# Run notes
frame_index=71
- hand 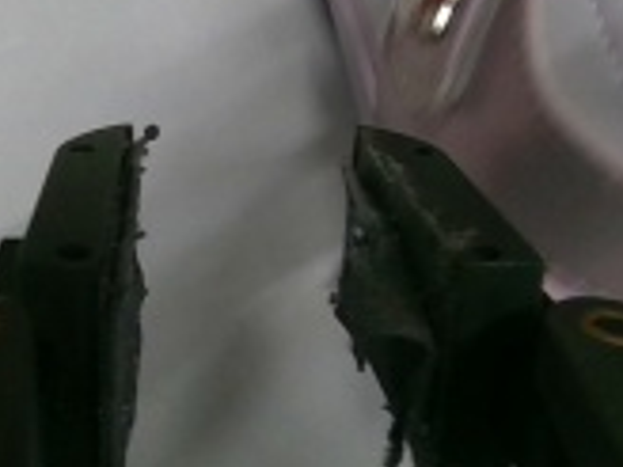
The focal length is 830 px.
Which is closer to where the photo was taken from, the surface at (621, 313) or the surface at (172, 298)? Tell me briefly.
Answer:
The surface at (621, 313) is nearer.
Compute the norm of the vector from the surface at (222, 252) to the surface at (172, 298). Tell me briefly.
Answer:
The distance is about 1.2 cm.
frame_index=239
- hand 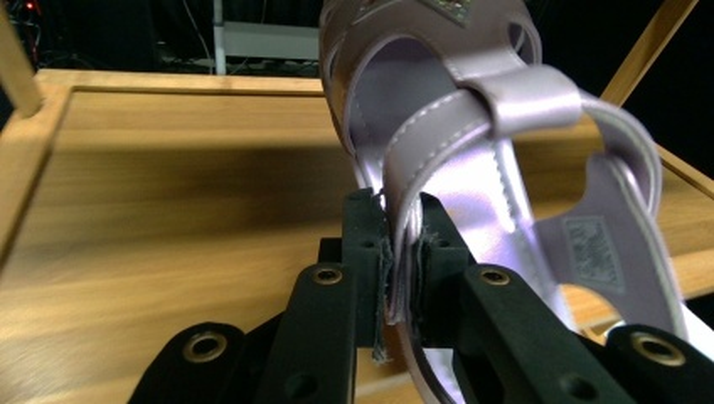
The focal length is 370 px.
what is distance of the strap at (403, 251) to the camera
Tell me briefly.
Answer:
It's about 8.8 cm away.
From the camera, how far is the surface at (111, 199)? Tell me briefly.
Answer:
I'd estimate 16.5 cm.
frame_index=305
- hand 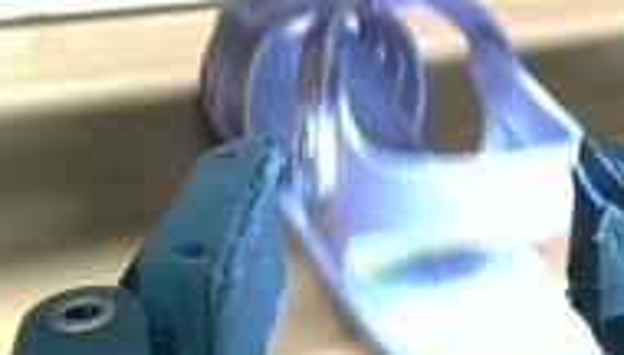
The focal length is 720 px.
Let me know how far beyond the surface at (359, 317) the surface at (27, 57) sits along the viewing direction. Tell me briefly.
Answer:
by 8.6 cm
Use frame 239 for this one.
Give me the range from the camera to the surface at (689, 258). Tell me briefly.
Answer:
20.9 cm from the camera.
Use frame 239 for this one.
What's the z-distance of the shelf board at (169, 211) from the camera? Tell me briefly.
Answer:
Approximately 16.7 cm.
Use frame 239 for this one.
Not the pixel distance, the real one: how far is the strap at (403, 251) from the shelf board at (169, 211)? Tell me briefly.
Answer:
Approximately 12.6 cm.
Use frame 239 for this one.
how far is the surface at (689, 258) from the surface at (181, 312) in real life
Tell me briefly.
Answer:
approx 26.7 cm
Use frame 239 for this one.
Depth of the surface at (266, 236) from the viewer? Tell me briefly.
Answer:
Somewhere near 16.8 cm.
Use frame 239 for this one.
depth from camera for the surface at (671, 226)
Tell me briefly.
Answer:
It's roughly 23.6 cm from the lens.
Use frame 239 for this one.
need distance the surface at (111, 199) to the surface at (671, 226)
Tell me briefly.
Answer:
Roughly 32.4 cm in a straight line.
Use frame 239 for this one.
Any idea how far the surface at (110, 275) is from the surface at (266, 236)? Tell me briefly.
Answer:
It comes to 6.2 cm.
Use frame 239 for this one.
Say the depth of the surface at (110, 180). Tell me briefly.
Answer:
That's 17.3 cm.
